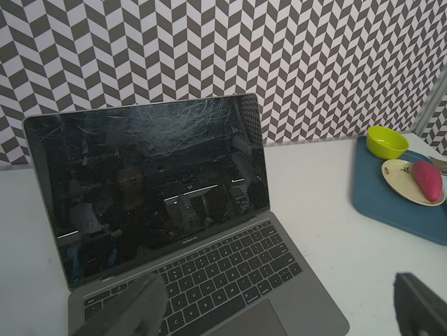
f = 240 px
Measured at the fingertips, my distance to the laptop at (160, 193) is 11.8 inches.
